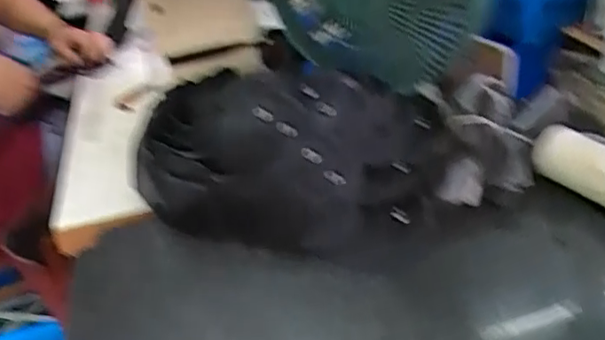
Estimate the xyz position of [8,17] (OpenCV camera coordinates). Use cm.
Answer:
(-82.5, -42.9, 164.7)

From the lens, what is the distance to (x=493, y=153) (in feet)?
1.781

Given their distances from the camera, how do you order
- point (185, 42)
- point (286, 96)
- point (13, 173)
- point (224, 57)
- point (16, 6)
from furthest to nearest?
point (16, 6) → point (13, 173) → point (185, 42) → point (224, 57) → point (286, 96)

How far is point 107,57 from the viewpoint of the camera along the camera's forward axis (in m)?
1.445

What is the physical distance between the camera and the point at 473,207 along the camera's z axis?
1.749ft

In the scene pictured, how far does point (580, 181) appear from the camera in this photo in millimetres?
552

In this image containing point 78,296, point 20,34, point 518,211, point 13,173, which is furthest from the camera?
point 20,34

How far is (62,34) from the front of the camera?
1562 millimetres

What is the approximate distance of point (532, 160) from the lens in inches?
21.99

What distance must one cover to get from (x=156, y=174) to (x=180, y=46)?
0.436m

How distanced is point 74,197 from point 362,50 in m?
0.750

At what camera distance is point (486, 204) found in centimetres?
53.6

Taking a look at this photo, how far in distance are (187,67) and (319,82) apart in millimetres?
346

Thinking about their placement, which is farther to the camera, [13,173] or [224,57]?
[13,173]

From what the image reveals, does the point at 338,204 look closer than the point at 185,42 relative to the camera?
Yes

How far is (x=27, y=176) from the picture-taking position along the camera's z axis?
1.135 meters

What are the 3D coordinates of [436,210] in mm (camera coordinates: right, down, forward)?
(119, 36, 522)

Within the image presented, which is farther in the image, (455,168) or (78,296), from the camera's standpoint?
(78,296)

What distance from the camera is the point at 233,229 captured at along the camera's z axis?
60.4 cm

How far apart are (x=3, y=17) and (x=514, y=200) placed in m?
1.584

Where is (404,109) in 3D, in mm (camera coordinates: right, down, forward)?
(112, -67, 648)

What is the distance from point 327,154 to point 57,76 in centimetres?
123.6

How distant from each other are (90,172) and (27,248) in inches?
16.79
